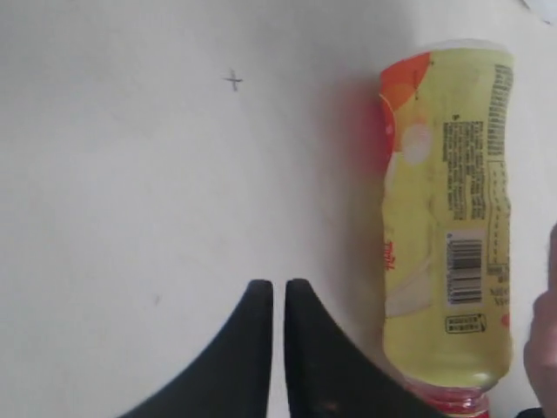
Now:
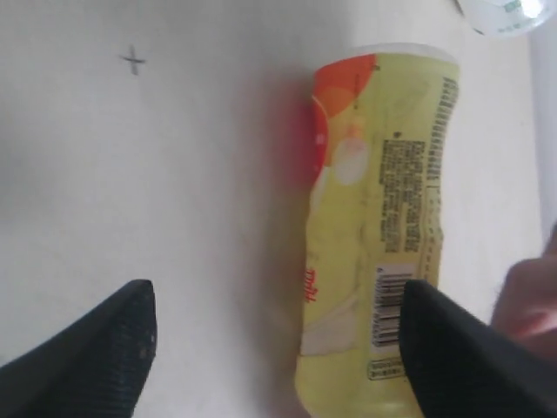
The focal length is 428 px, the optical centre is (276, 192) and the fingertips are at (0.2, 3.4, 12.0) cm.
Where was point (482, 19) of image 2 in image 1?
[550, 11]
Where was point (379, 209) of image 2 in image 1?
[445, 183]
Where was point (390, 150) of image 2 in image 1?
[450, 131]
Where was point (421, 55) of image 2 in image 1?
[472, 47]
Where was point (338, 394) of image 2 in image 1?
[420, 346]
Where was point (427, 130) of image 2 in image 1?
[484, 111]
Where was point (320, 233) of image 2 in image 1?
[394, 209]
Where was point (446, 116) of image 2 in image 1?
[502, 98]
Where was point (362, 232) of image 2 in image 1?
[431, 204]
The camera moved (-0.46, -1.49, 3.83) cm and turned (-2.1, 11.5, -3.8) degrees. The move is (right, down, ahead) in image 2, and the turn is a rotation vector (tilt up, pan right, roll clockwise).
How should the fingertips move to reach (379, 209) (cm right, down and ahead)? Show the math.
In image 1: (445, 183)
Lens distortion: small
Without the rotation = (445, 183) rotated by (2.1, -11.5, 3.8) degrees = (353, 176)
Shift in y = 176 − 209 = -33 px
Pixels from centre = 176 − 192 = -16 px
Depth = (focal length × move down − pixels from centre × move ahead) ÷ shift = (428 × (-1.49) − (-16) × 3.83) ÷ (-33) = (-637.72 − (-61.28)) ÷ (-33) = -576.44 ÷ (-33) = 17.5 cm
Right of the camera = (x − centre x) × depth ÷ focal length = (379 − 276) × 17.5 ÷ 428 = 4.2 cm
Down from the camera = (y − centre y) × depth ÷ focal length = (209 − 192) × 17.5 ÷ 428 = 0.7 cm
Offset = (right, down, depth) − fingertips = (4.2, 0.7, 17.5) − (0.2, 3.4, 12.0) = (4.0, -2.7, 5.5) cm
Between the fingers? no
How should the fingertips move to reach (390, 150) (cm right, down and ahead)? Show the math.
In image 1: (450, 131)
Lens distortion: small
Without the rotation = (450, 131) rotated by (2.1, -11.5, 3.8) degrees = (361, 127)
Shift in x = 361 − 390 = -29 px
Pixels from centre = 361 − 276 = 85 px
Depth = (focal length × move right − pixels from centre × move ahead) ÷ shift = (428 × (-0.46) − 85 × 3.83) ÷ (-29) = (-196.88 − 325.55) ÷ (-29) = -522.43 ÷ (-29) = 18.0 cm
Right of the camera = (x − centre x) × depth ÷ focal length = (390 − 276) × 18.0 ÷ 428 = 4.8 cm
Down from the camera = (y − centre y) × depth ÷ focal length = (150 − 192) × 18.0 ÷ 428 = -1.8 cm
Offset = (right, down, depth) − fingertips = (4.8, -1.8, 18.0) − (0.2, 3.4, 12.0) = (4.6, -5.2, 6.0) cm
Between the fingers? no
